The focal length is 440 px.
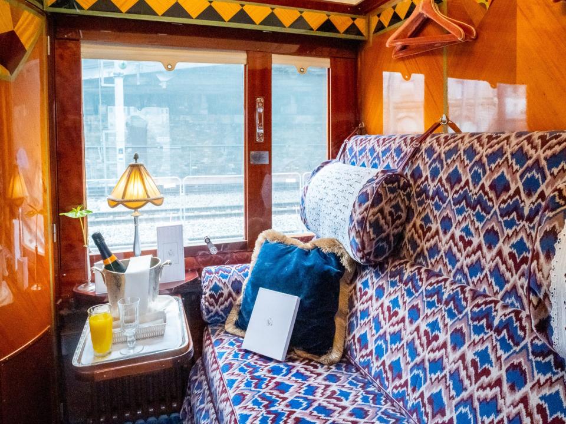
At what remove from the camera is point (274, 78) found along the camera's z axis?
2.58 metres

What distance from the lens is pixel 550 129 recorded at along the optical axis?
1.51m

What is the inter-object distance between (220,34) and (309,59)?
1.76 ft

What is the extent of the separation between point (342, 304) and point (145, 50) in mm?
1612

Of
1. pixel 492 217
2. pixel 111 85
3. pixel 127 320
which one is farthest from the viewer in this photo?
pixel 111 85

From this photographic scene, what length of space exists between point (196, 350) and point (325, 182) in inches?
44.4

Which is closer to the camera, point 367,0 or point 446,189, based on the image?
point 446,189

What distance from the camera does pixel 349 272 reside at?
1.97 metres

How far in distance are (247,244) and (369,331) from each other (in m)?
1.05

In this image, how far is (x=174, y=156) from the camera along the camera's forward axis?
2441 mm

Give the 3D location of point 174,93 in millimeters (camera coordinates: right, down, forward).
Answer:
(-592, -646, 2412)

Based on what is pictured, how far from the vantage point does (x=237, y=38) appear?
96.0 inches

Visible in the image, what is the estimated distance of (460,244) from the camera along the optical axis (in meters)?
1.48

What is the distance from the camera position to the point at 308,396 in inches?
61.3

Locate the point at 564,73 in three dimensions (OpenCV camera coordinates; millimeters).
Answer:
(926, -457, 1458)

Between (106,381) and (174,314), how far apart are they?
584mm

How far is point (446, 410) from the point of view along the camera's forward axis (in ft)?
4.28

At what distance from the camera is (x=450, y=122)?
1930mm

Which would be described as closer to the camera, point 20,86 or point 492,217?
point 492,217

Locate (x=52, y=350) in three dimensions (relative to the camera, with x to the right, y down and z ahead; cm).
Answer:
(-110, 66, 212)

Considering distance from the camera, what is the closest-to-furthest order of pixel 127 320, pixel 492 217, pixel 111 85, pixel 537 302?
pixel 537 302 → pixel 492 217 → pixel 127 320 → pixel 111 85

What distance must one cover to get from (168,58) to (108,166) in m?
0.65
